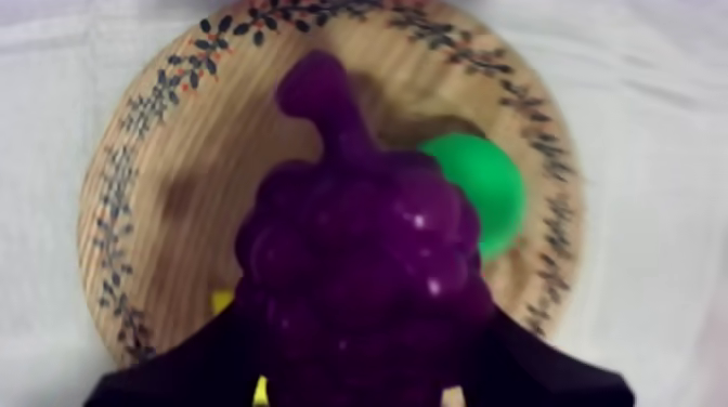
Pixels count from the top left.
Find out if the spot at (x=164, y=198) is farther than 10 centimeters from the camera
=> yep
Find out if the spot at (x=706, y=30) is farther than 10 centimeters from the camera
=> yep
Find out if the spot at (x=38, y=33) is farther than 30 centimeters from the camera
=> nope
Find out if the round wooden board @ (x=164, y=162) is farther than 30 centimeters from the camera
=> nope
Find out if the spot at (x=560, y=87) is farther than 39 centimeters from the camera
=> nope
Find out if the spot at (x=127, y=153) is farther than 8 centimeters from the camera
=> yep
